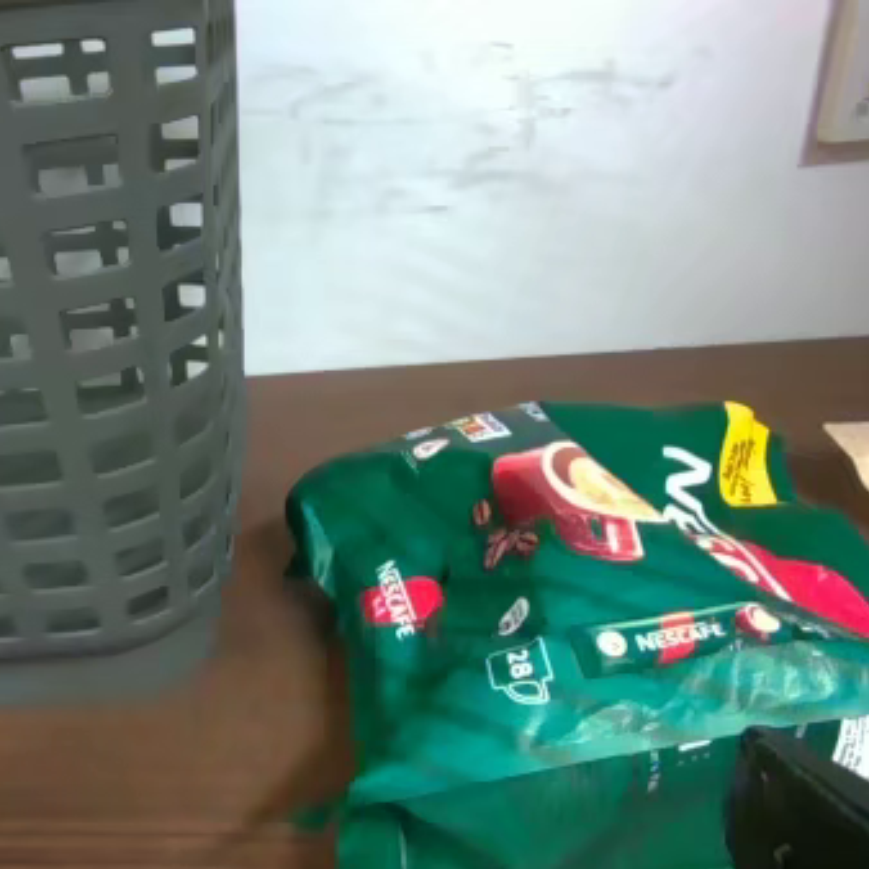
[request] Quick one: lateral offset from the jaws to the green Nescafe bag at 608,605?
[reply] Best guess: 8.3 centimeters right.
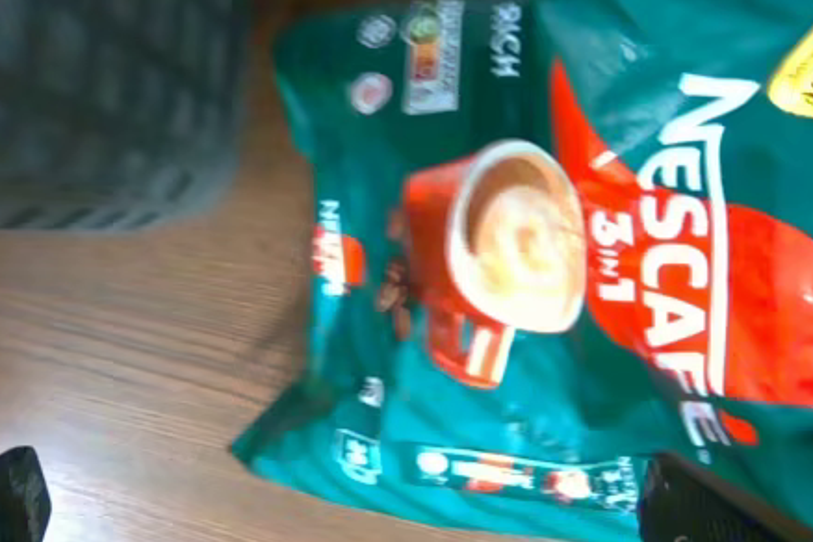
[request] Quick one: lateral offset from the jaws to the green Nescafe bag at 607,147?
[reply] Best guess: 8.6 centimeters right.
